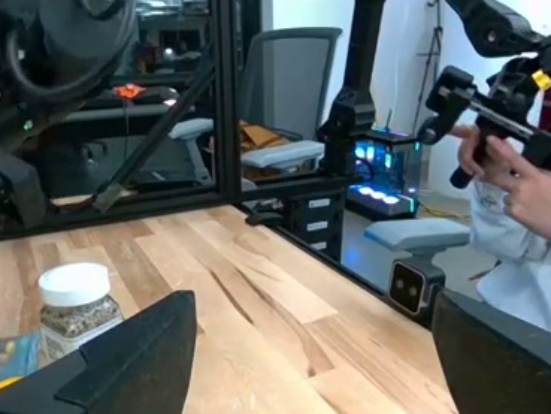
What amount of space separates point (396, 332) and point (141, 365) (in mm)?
406

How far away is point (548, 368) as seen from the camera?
0.066m

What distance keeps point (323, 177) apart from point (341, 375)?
483 mm

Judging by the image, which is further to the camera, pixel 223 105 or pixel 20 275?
pixel 223 105

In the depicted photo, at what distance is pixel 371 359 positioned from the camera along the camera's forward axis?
409mm

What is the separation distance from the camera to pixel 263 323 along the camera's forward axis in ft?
1.513

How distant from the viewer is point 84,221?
2.387 ft

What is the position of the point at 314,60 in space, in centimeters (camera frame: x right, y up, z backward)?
(10.1, 38.5, -129.7)

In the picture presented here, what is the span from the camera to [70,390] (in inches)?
2.41

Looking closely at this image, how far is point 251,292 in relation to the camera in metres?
0.521

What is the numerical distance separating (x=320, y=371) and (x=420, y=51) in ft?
7.811

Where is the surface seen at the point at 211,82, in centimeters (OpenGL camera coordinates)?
(-10.2, 19.4, -76.5)

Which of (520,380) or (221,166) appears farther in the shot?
(221,166)

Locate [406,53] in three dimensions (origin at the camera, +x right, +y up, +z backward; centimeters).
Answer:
(65.5, 76.8, -247.8)

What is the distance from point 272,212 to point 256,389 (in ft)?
1.386

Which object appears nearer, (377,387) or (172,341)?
(172,341)

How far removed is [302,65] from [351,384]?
42.61 inches

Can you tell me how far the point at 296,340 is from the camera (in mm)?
436

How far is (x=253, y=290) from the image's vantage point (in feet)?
1.721

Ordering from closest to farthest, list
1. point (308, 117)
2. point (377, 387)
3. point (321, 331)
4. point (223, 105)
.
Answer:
point (377, 387)
point (321, 331)
point (223, 105)
point (308, 117)

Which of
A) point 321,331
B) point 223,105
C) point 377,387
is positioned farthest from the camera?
point 223,105

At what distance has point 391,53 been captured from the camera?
2.467m

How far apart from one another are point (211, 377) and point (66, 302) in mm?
140
